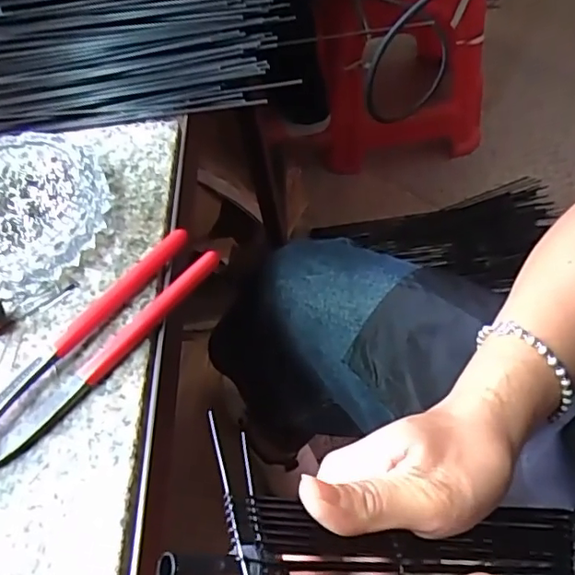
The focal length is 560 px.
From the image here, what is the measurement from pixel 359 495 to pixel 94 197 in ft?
0.876

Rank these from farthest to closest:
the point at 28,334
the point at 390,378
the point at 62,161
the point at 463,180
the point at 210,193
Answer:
the point at 463,180 → the point at 210,193 → the point at 390,378 → the point at 62,161 → the point at 28,334

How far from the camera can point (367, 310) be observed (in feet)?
1.528

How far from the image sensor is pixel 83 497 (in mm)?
291

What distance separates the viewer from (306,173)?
1.452 metres

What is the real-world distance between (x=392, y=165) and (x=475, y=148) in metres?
0.239

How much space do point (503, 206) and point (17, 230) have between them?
1173 millimetres

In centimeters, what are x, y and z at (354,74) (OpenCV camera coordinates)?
(14.1, -44.9, 119.0)

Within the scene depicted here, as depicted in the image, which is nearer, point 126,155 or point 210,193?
point 126,155

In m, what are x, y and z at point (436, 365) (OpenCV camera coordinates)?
(0.117, 0.061, 0.444)

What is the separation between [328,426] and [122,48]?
1.294ft

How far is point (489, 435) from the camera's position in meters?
0.239

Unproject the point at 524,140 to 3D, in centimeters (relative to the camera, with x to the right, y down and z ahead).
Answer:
(66.0, -40.9, 157.9)

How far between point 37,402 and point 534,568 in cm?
29.8

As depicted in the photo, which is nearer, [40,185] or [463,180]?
[40,185]

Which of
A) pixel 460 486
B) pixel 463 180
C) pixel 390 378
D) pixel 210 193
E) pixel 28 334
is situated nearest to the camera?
pixel 460 486

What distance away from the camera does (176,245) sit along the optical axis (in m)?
0.361

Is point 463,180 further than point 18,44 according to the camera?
Yes

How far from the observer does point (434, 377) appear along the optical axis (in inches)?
17.48

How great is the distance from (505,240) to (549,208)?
161mm

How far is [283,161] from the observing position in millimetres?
1363

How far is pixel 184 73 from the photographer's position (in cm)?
46.5

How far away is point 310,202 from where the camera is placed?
4.811 feet
